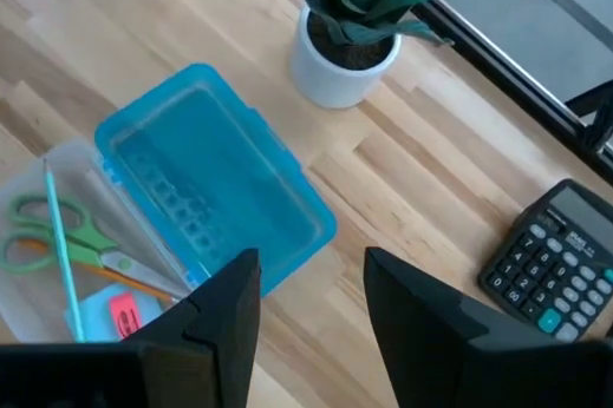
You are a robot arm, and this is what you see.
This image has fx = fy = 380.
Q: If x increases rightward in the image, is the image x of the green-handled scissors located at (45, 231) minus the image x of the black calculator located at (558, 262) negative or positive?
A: negative
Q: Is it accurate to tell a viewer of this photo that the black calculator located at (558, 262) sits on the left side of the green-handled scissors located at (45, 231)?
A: no
